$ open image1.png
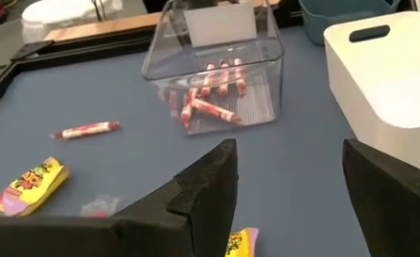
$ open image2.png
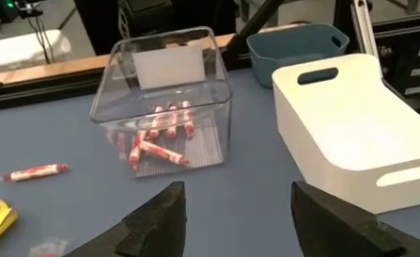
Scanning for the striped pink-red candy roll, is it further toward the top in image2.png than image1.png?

no

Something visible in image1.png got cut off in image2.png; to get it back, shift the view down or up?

down

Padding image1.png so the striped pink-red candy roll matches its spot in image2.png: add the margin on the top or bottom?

top

